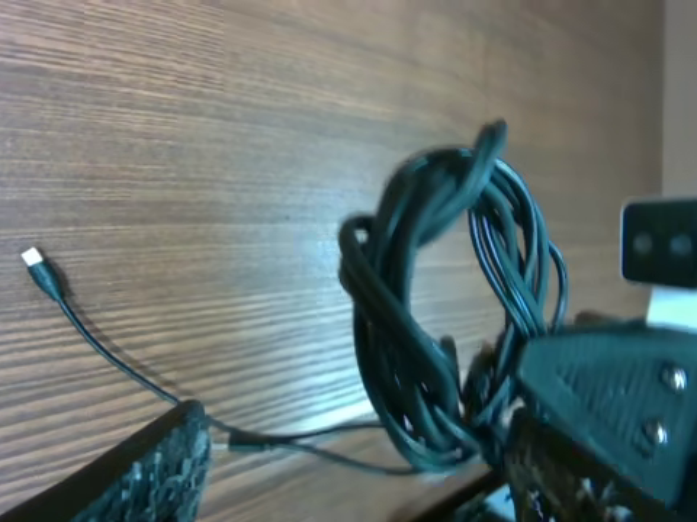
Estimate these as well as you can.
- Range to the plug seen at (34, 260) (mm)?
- 239 millimeters
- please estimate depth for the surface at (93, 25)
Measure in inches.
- 9.9 inches
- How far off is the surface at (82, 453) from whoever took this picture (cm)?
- 25.6 centimeters
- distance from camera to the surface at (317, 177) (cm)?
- 34.1 centimeters
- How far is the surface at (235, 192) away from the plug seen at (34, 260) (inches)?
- 4.6 inches
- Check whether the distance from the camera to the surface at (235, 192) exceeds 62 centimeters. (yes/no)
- no
